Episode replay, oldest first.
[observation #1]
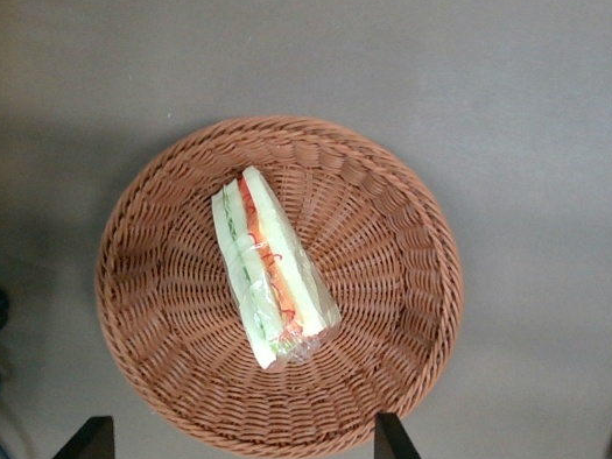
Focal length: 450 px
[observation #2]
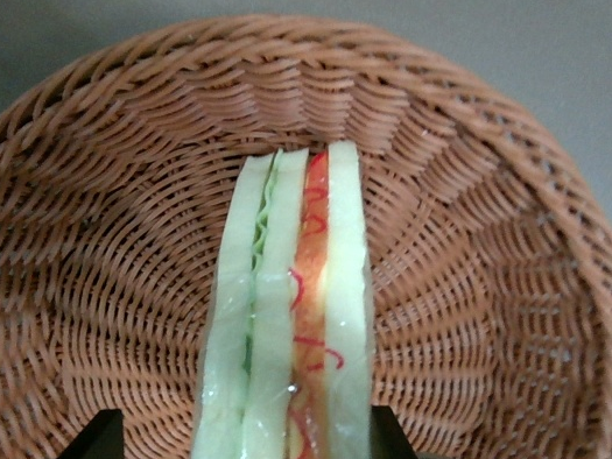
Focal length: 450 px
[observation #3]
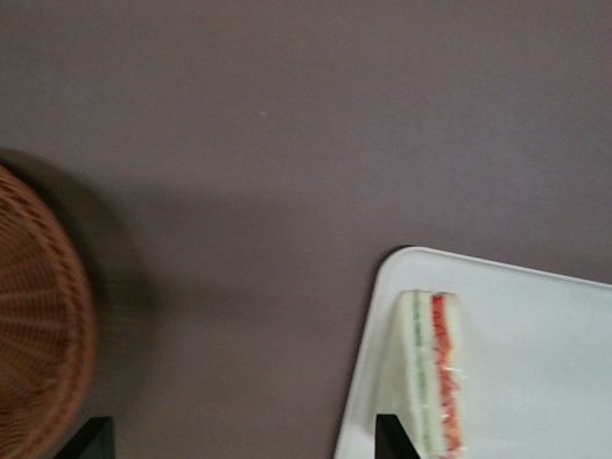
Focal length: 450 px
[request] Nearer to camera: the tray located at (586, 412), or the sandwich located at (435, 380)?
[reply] the sandwich
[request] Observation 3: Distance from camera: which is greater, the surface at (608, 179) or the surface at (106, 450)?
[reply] the surface at (608, 179)
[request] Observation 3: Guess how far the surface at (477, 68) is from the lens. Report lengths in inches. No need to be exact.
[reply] 15 in
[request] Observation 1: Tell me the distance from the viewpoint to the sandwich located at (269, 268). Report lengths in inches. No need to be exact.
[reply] 12 in
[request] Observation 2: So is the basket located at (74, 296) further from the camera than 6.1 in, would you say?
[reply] yes
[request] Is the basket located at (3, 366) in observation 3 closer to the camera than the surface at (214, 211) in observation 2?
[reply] no
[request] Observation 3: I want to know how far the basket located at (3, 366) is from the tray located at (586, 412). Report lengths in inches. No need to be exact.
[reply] 21 in
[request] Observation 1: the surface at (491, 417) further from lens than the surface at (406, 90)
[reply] yes
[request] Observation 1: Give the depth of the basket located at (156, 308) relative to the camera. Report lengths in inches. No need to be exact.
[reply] 16 in
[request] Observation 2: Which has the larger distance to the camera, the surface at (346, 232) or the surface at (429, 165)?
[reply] the surface at (429, 165)
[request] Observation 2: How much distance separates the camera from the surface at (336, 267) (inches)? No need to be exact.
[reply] 6 in
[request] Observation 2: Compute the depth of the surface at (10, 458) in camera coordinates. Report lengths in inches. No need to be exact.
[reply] 8 in
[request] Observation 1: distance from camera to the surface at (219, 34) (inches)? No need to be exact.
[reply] 14 in
